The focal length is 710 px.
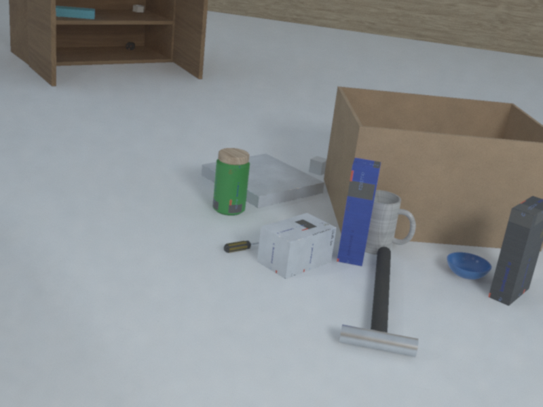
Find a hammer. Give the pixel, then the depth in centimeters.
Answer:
[380,317], 106.0 centimeters

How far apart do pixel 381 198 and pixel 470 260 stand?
0.198m

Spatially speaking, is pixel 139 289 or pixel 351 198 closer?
pixel 139 289

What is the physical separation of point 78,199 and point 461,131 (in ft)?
2.786

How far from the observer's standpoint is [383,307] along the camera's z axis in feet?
3.572

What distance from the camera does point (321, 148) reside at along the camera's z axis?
1.853 meters

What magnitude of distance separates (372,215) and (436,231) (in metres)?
0.167

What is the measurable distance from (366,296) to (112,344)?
42.2 centimetres

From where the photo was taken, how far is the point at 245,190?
4.568 ft

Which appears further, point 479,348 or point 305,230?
point 305,230

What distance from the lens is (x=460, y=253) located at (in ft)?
4.272

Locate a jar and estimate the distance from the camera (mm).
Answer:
(231, 181), 1367 mm

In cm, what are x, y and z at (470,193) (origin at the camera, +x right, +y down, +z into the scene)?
(37.6, -1.9, 135.0)

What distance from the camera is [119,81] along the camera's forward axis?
2.262 metres

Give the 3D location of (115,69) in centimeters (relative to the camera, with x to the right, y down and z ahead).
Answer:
(-52.4, -45.1, 239.6)

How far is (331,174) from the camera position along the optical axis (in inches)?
60.83

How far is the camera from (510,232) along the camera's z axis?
115.5 cm

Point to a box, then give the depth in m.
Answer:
[358, 211], 1.226 m

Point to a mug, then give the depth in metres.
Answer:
(386, 222), 1.289 metres

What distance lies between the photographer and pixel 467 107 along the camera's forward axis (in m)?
1.588

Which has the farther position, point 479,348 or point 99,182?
point 99,182
